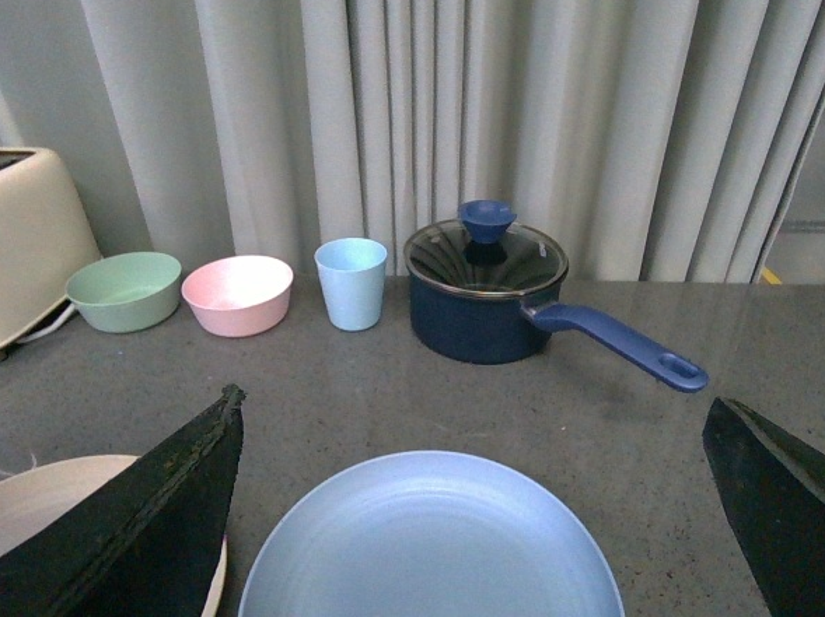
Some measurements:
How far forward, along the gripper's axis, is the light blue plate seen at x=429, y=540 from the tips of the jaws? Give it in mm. 170
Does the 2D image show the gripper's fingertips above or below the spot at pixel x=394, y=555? above
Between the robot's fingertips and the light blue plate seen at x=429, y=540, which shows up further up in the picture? the robot's fingertips
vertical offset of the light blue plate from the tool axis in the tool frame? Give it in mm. 275 down
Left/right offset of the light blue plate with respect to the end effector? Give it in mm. 4 left
